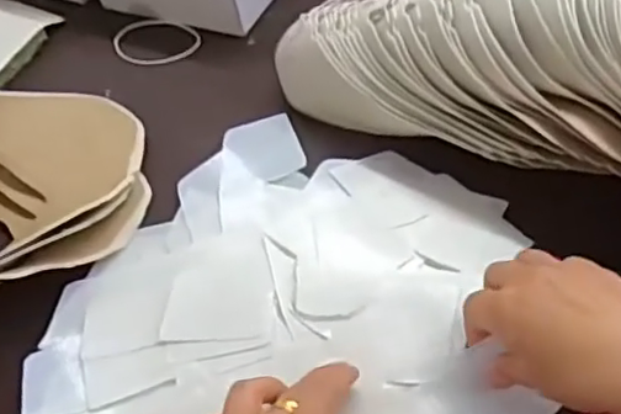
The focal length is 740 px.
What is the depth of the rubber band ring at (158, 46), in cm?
63.6
